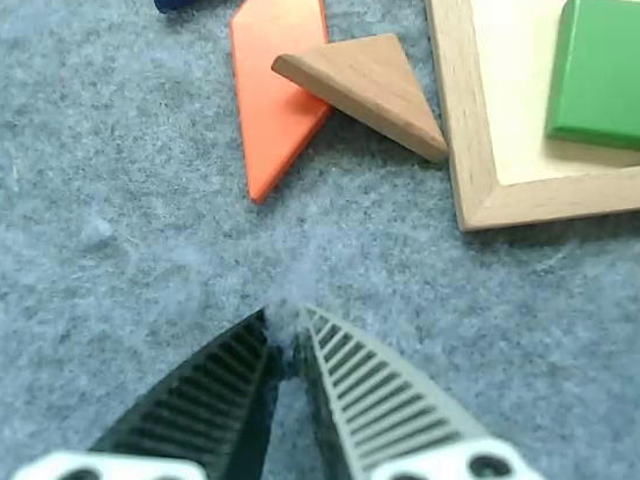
Question: How far from the camera would you say the spot at pixel (x=501, y=307) is in centimetres?
Answer: 12.9 centimetres

Question: How far away from the viewer does the spot at pixel (x=381, y=147) sit in centimetres?
Answer: 13.5 centimetres

Question: Estimate how far from the lens the spot at pixel (x=545, y=455) is. Answer in centimetres.
Answer: 12.5 centimetres

Question: Which is nearer to us in this shot, the spot at pixel (x=131, y=88) or the spot at pixel (x=594, y=1)?
Answer: the spot at pixel (x=594, y=1)

Question: Estimate the distance from the camera to the spot at pixel (x=226, y=42). Answer in centimetres.
Answer: 14.2 centimetres

Question: depth of the spot at pixel (x=76, y=4)
Answer in centimetres.
Answer: 14.6 centimetres

